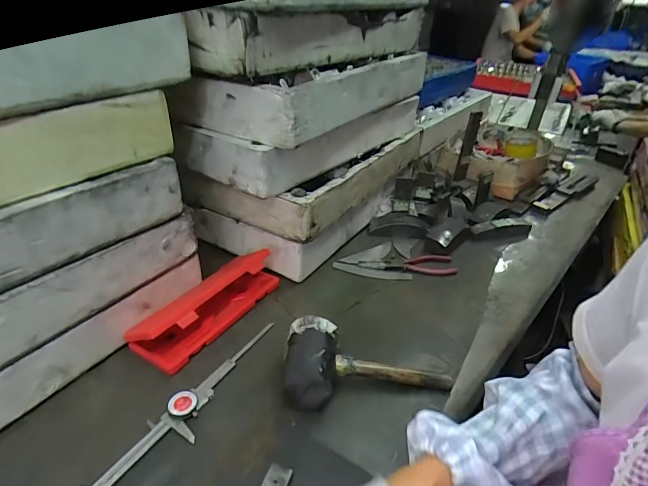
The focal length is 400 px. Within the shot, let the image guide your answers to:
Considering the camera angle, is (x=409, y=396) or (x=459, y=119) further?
(x=459, y=119)

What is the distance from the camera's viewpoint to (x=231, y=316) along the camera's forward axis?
67.7cm

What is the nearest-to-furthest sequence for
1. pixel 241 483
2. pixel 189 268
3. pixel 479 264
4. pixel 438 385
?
pixel 241 483, pixel 438 385, pixel 189 268, pixel 479 264

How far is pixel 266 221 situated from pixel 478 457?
50.9 cm

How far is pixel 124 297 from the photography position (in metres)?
0.58

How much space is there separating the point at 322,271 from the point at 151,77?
1.476 feet

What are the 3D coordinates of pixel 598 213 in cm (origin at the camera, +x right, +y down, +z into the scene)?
(78.7, -8.5, 114.9)

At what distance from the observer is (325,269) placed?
803 millimetres

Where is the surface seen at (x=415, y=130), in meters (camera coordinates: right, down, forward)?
(0.248, -0.307, 1.090)

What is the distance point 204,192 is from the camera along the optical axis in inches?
30.52

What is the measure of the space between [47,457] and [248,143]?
1.615ft

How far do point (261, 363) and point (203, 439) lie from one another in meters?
0.13

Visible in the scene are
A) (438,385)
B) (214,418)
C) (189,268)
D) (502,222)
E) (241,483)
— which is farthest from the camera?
(502,222)

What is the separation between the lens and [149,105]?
0.53 metres

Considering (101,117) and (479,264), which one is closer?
(101,117)

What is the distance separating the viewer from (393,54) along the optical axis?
2.892ft

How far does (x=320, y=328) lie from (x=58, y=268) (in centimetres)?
33.9

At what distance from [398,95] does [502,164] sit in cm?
39.1

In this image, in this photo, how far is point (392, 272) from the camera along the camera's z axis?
2.673 feet

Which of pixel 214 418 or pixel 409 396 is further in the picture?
pixel 409 396

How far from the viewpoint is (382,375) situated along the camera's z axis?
55.8 cm

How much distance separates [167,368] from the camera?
1.876 feet

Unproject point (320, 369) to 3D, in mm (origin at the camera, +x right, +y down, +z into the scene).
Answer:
(-4, 162, 513)
